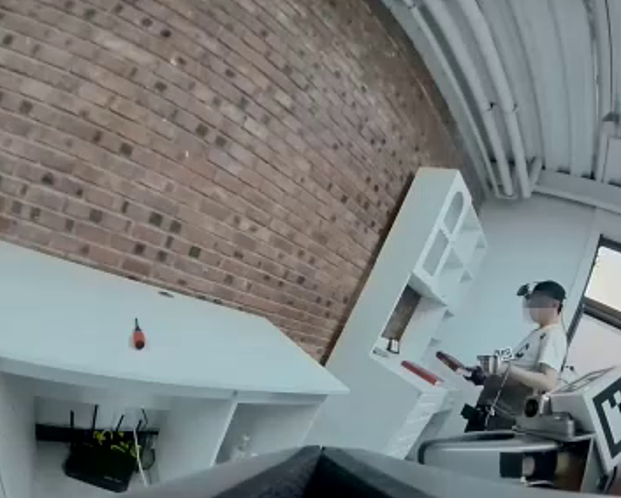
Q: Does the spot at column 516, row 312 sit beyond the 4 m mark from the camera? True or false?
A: false
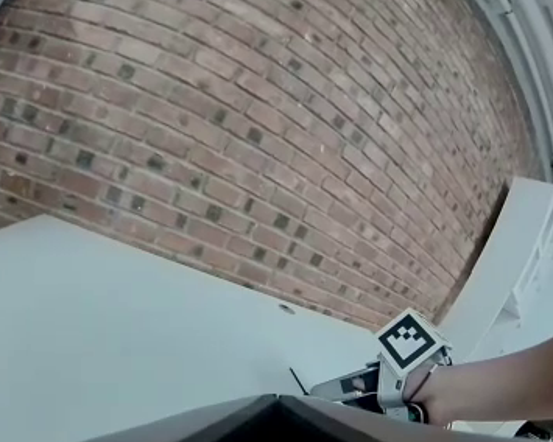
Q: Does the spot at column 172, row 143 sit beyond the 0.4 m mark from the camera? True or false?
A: true
